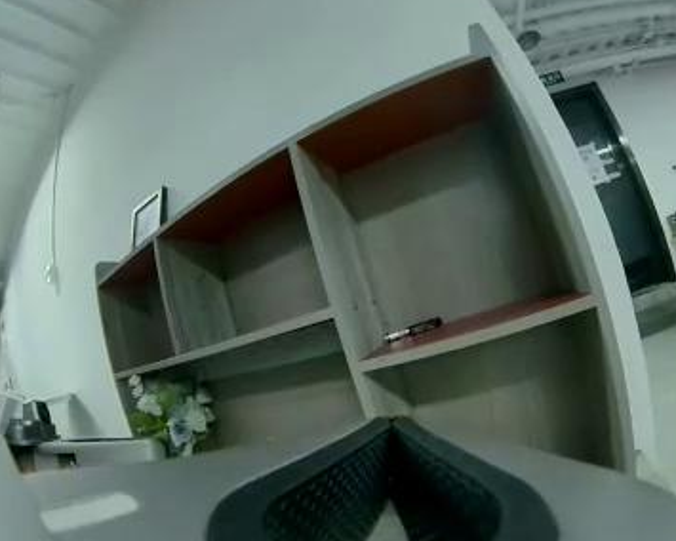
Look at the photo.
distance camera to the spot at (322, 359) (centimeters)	47.1
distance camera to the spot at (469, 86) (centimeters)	28.5
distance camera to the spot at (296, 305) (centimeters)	49.4
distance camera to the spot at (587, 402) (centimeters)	27.6
